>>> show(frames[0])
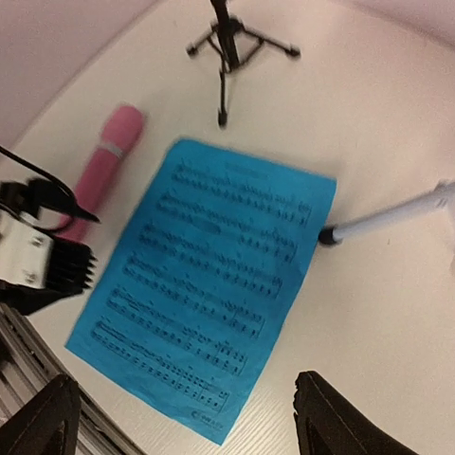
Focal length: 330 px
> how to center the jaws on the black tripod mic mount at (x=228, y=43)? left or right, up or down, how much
Lining the jaws up with the black tripod mic mount at (x=228, y=43) requires a translation of 2.2 in to the right and 5.3 in up.
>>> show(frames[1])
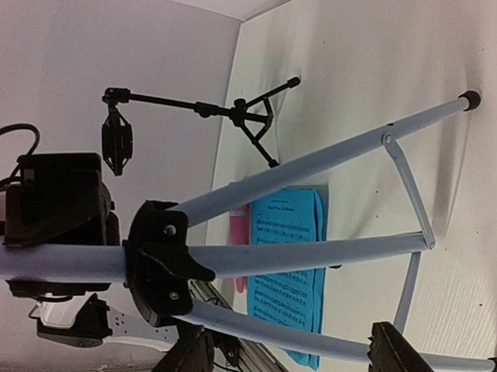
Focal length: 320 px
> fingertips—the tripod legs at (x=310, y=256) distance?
The tripod legs at (x=310, y=256) lie roughly 4.6 in from the fingertips.
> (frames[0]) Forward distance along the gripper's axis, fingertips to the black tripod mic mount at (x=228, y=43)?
Along the gripper's pointing direction, the black tripod mic mount at (x=228, y=43) lies ahead of the fingertips by 14.4 in.
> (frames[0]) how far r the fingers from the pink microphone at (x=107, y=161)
The gap from the gripper tips to the pink microphone at (x=107, y=161) is around 13.6 in.
